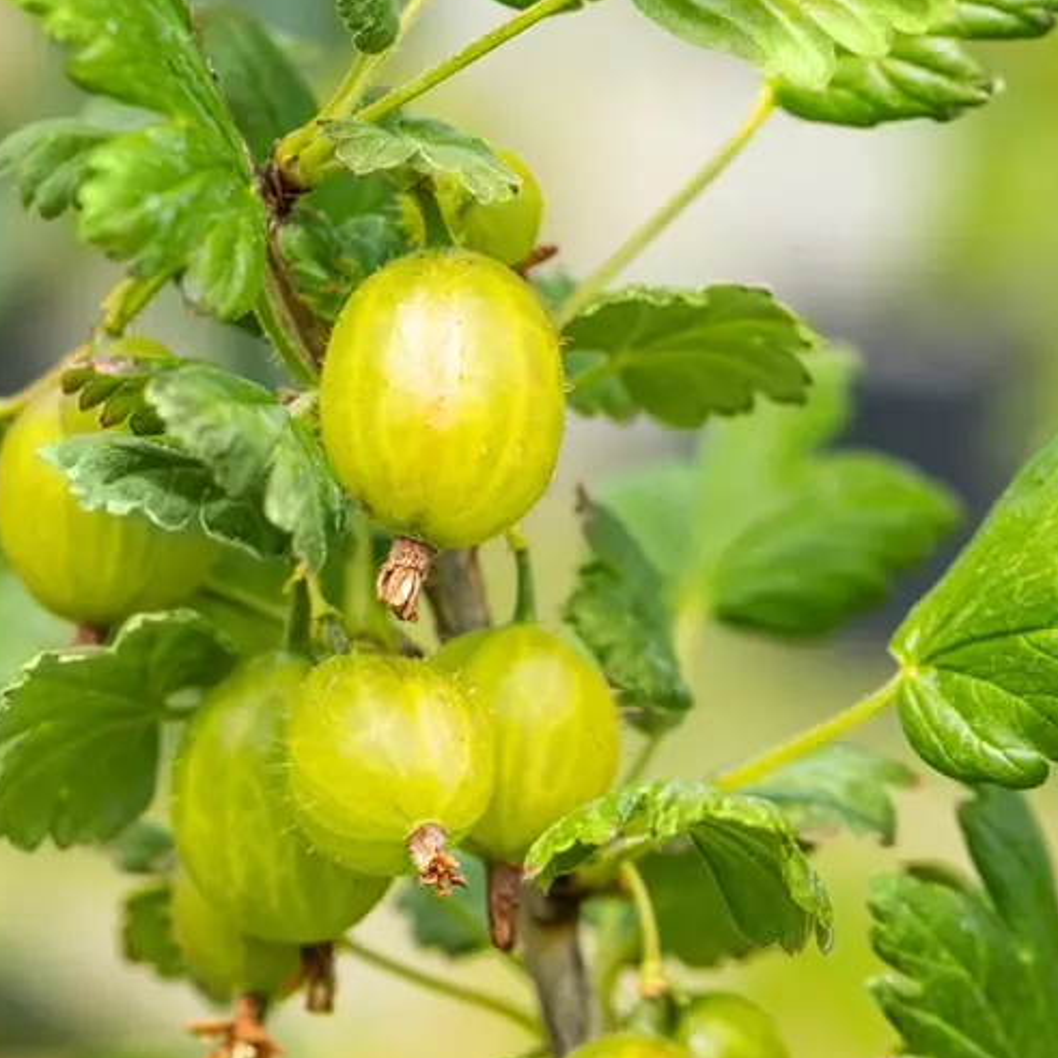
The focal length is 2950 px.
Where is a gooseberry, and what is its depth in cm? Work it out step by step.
Location: (442, 406)
Endpoints: (408, 608), (455, 251)
Apparent size = √((455 - 408)² + (608 - 251)²) = 360 px
True size ≈ 2.5 cm
Distance = focal length × true size / apparent size = 2950 × 2.5 / 360 = 20.5 cm
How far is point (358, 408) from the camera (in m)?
0.199
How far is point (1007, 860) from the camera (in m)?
0.245
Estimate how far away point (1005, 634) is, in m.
0.222
